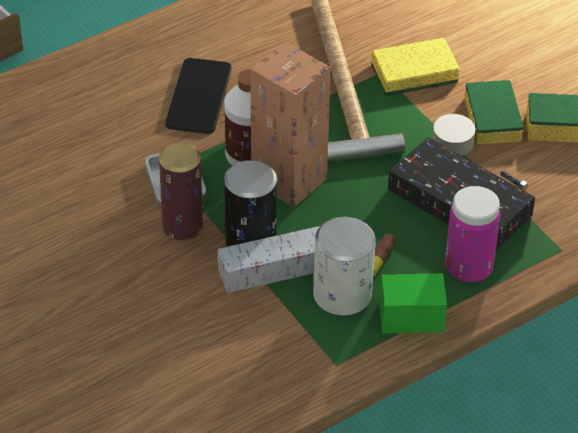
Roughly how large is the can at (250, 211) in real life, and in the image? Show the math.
Real size ≈ 10.3 cm
Edge pixels: (250, 161), (250, 241)
Size in the image = 241 - 161 = 80 px
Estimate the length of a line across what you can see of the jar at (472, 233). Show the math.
Real size ≈ 6.1 cm
Edge pixels: (448, 230), (496, 237)
Size in the image = √((496 - 448)² + (237 - 230)²) = 49 px
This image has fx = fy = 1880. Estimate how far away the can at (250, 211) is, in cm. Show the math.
Distance = focal length × real size / size in the image = 1880 × 10.3 / 80 = 242.1 cm
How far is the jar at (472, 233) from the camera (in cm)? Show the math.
Distance = focal length × real size / size in the image = 1880 × 6.1 / 49 = 234.0 cm
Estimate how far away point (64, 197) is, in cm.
249.4
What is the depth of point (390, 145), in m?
2.535
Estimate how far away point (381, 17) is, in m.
2.753
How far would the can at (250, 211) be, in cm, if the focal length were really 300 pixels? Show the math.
Distance = focal length × real size / size in the image = 300 × 10.3 / 80 = 38.6 cm
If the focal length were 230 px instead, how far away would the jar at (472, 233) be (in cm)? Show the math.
Distance = focal length × real size / size in the image = 230 × 6.1 / 49 = 28.6 cm
